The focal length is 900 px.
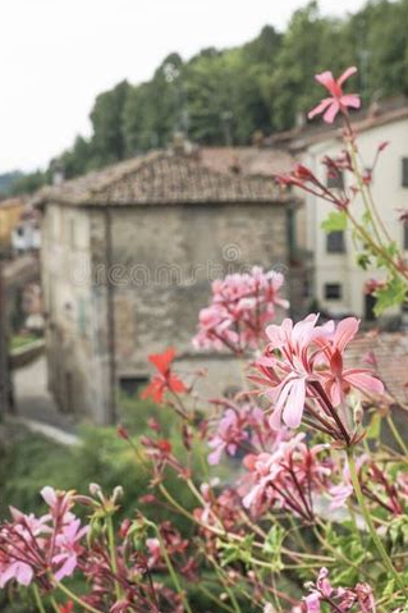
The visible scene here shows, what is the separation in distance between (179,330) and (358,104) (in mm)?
16153

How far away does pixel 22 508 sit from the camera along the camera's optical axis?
1520 centimetres

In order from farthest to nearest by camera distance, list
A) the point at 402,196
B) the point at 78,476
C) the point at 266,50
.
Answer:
the point at 266,50, the point at 402,196, the point at 78,476

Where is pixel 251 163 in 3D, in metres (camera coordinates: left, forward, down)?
(-1.58, 30.07, -4.79)

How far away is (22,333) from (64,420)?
886 inches

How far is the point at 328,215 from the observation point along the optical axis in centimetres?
295

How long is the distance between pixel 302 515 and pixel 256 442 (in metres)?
0.83

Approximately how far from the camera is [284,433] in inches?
107

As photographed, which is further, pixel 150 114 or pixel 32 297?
pixel 32 297

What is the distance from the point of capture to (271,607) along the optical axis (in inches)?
98.1

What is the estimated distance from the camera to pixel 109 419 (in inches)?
736

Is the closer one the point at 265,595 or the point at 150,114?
the point at 265,595

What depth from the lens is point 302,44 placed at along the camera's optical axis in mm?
55448

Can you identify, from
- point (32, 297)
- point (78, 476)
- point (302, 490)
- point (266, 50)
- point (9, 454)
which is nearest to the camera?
point (302, 490)

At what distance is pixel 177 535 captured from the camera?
2.99m

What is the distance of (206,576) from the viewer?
4.12 m

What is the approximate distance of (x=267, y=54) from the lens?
57.2 metres

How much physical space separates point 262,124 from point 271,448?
5296 centimetres

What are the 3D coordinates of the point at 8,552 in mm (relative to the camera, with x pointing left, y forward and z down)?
(483, 2249, 605)

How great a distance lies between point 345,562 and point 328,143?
23.4 meters

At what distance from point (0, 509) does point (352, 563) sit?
14.4m

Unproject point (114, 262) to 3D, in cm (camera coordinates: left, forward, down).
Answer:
(184, 1852, -90)

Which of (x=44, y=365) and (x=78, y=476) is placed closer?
(x=78, y=476)
